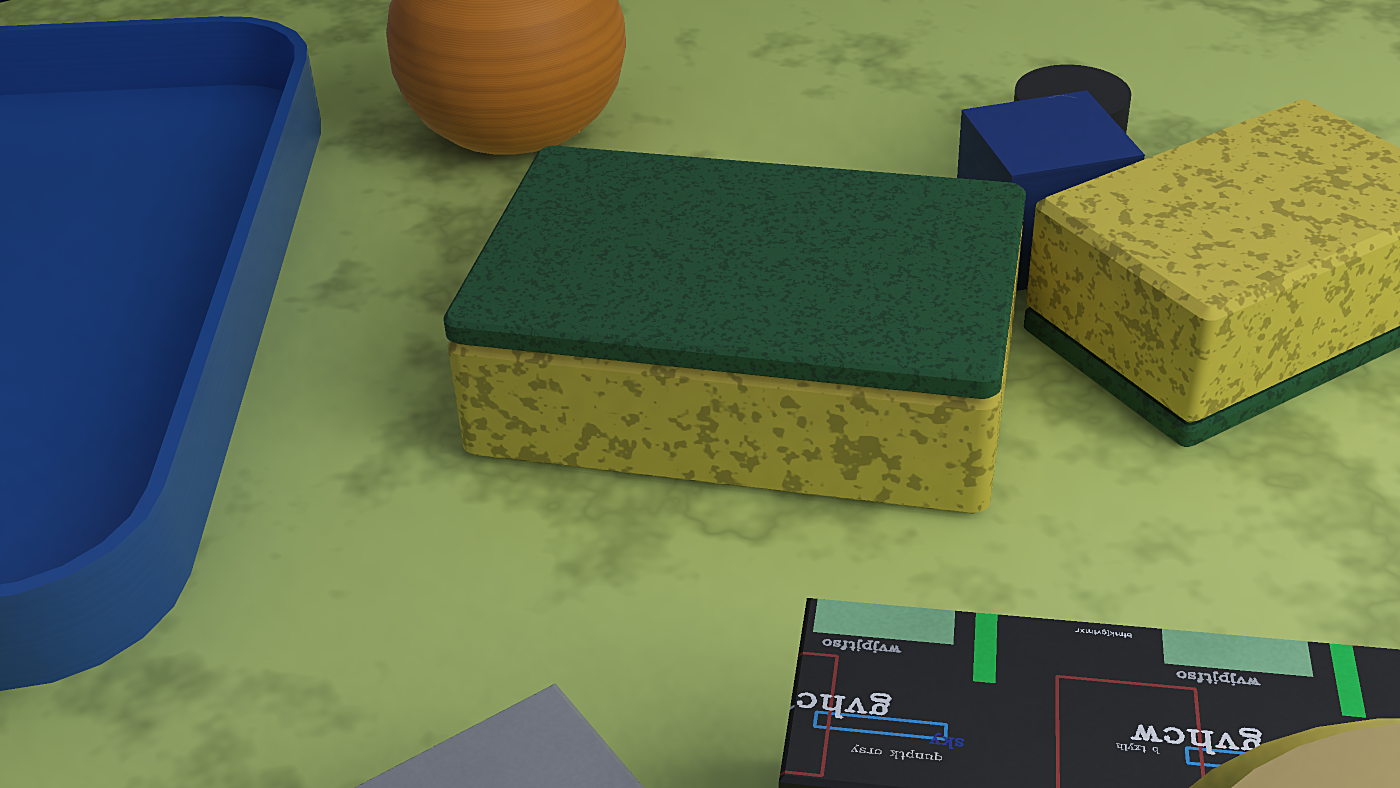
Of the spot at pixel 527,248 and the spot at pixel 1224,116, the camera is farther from the spot at pixel 1224,116.
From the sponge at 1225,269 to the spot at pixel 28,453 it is 26 centimetres.
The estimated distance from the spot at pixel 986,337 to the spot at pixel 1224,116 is 18 centimetres.
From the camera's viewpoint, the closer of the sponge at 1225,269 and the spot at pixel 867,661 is the spot at pixel 867,661.
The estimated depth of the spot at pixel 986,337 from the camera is 34 centimetres.
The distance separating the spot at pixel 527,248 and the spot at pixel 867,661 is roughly 14 centimetres.
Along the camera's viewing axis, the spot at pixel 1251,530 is 35 centimetres out.
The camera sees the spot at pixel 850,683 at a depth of 26 centimetres.
